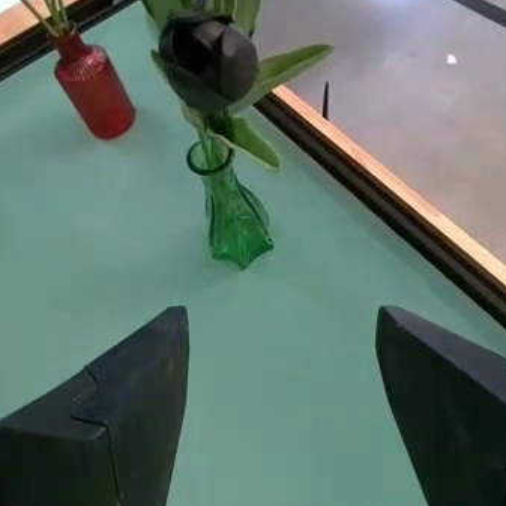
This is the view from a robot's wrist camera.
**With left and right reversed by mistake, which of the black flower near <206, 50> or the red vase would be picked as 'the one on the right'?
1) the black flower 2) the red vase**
2

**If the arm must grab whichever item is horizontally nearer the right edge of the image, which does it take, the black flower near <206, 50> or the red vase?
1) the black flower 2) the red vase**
1

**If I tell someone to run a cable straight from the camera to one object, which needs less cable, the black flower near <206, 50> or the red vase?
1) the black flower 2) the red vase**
1

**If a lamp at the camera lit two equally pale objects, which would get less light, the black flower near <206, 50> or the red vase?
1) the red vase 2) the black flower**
1

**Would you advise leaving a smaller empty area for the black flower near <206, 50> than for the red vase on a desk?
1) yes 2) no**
1

